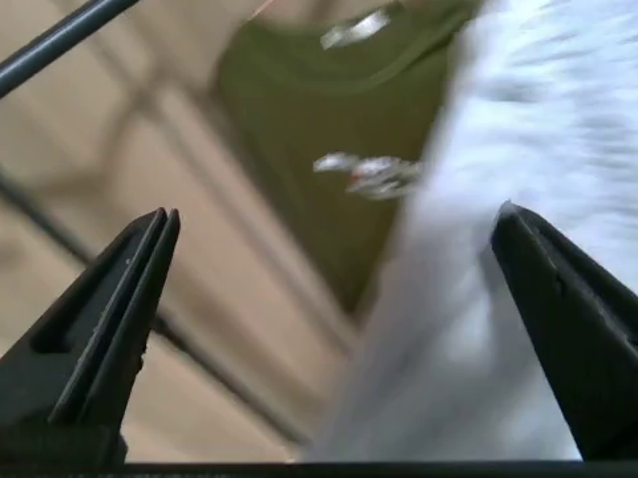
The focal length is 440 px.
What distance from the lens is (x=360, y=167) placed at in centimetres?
68.9

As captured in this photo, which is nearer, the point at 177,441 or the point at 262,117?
the point at 262,117

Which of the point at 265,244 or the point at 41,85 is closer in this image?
the point at 41,85

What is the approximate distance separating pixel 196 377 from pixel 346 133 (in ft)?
2.004

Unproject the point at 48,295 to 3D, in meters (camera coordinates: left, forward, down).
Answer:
(0.433, 0.674, 0.091)

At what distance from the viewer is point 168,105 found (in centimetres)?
61.5

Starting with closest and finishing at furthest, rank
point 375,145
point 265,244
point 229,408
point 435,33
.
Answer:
point 435,33
point 375,145
point 265,244
point 229,408

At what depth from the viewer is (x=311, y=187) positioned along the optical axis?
2.552 ft

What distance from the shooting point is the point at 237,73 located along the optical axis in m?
0.658

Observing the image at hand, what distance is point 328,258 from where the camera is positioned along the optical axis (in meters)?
0.901

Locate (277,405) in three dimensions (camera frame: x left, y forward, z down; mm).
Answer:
(102, 1059, 411)

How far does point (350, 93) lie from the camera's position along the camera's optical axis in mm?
590

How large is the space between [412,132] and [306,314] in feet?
1.646

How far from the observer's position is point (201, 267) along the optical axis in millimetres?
792

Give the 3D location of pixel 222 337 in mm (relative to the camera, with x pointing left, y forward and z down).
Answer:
(197, 883, 204)

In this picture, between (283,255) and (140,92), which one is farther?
(283,255)

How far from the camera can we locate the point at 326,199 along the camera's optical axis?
2.578 ft

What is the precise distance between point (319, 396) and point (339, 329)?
0.228m

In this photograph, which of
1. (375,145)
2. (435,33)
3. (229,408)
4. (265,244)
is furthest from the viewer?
(229,408)

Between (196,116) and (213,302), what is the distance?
0.367 meters

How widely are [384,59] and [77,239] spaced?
1.665ft

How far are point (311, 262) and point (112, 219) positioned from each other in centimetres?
38.7

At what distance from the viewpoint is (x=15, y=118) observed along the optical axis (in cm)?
53.2
